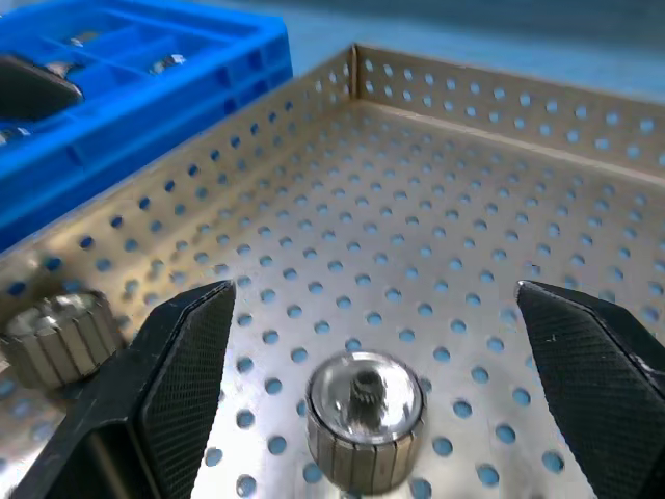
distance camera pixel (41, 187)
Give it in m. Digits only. 0.181
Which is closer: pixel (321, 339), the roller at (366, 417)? roller at (366, 417)
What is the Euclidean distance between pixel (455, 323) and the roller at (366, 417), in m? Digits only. 0.069
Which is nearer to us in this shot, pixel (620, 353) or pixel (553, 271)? pixel (620, 353)
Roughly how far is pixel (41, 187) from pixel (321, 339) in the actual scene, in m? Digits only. 0.143
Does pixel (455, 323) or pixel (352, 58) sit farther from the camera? pixel (352, 58)
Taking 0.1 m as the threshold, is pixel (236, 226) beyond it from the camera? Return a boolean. True
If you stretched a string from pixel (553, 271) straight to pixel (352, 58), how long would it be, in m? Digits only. 0.193
